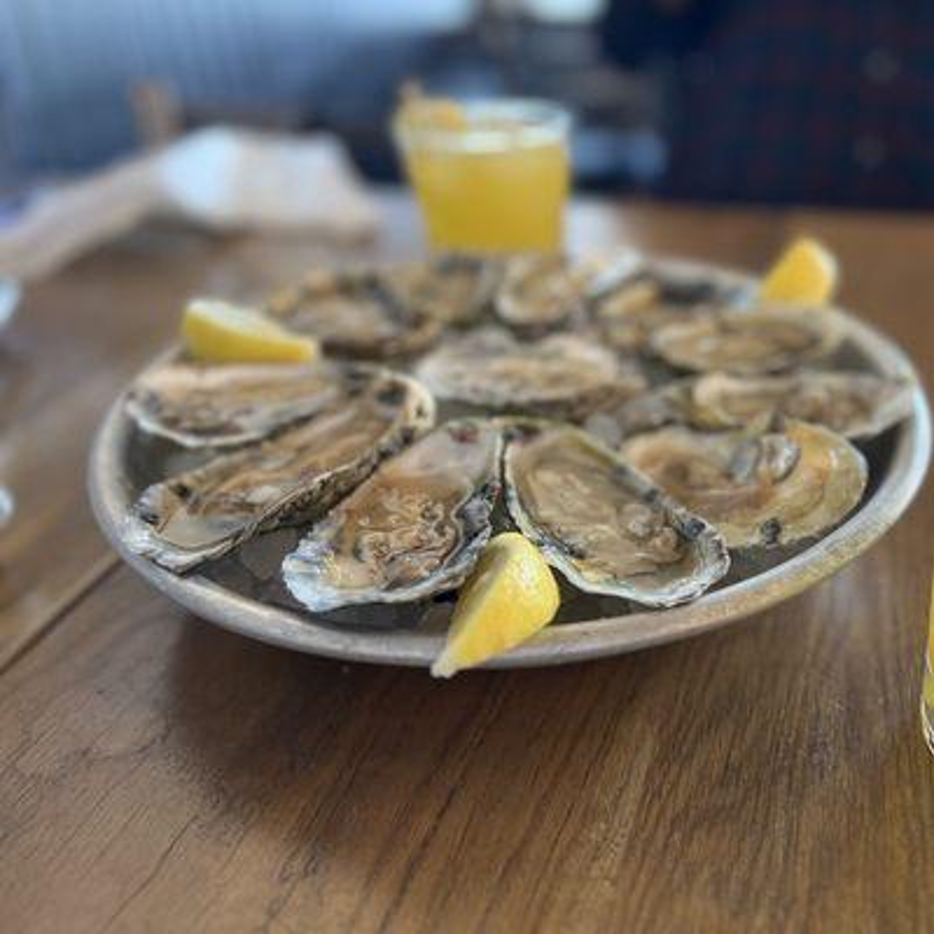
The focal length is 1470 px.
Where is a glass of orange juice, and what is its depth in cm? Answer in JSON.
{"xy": [486, 171], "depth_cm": 77.7}
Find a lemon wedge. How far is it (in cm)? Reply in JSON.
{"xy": [498, 603], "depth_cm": 43.9}
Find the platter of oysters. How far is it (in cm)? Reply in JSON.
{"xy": [524, 442], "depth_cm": 56.3}
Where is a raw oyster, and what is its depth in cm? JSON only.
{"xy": [279, 475], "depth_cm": 55.5}
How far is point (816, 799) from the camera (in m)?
0.452
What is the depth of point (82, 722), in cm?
48.2
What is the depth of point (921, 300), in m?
0.796
